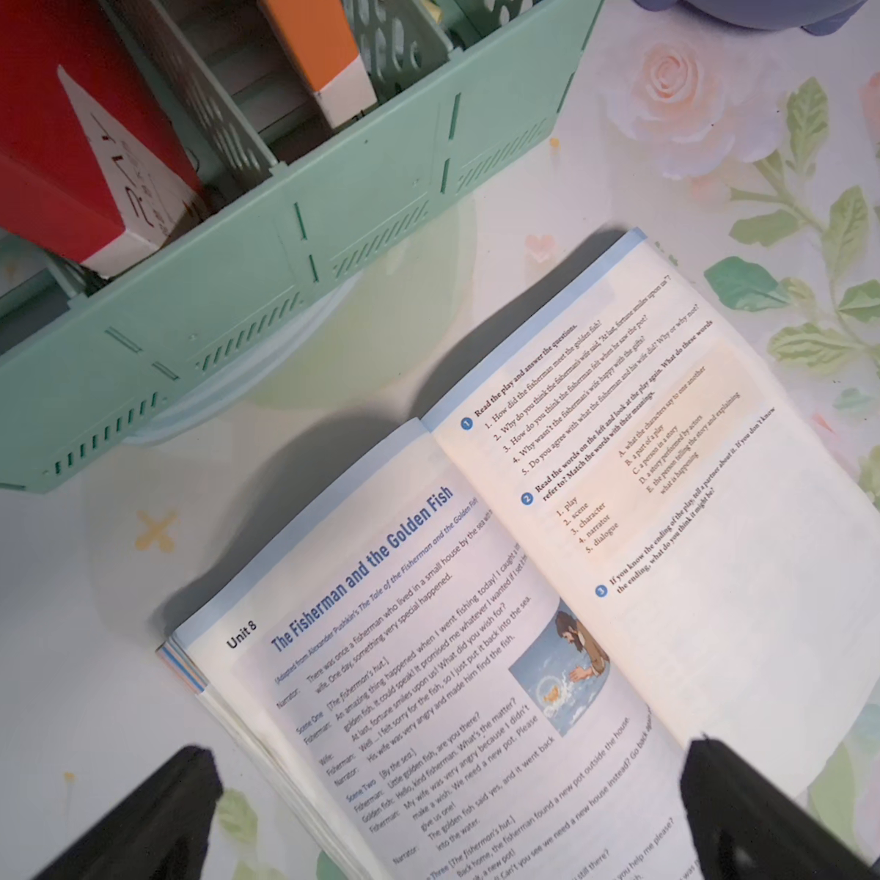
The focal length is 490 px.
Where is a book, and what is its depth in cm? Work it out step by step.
Position in the image: (600, 573)
Edge pixels: (322, 844), (810, 430)
Span in the image = √((810 − 322)² + (844 − 430)²) = 640 px
Real span ≈ 32.4 cm
Distance from the camera = focal length × real span ÷ span in the image = 490 × 32.4 ÷ 640 = 24.8 cm
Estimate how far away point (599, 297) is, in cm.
26.8
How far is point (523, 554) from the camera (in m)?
0.247
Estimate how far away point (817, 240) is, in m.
0.299
